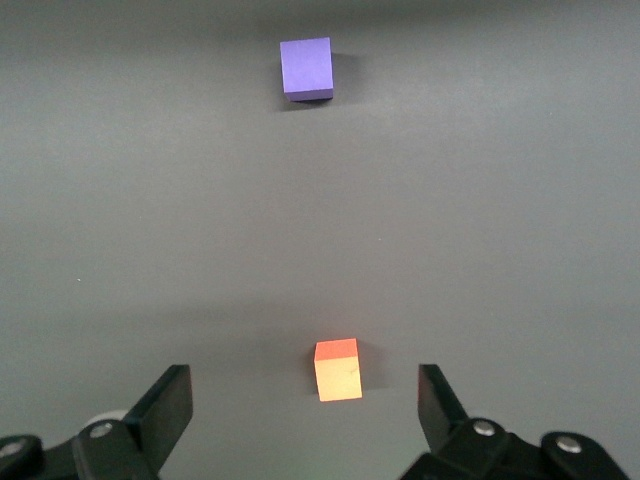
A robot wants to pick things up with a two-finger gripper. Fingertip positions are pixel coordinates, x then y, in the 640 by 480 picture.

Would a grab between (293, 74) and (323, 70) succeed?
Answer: No

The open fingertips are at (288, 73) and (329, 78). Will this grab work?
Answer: No

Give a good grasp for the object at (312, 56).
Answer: [[277, 75], [339, 69]]

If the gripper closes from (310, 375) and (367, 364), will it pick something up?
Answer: Yes

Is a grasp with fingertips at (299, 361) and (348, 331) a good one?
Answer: No

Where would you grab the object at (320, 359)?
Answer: [[311, 371], [365, 365]]

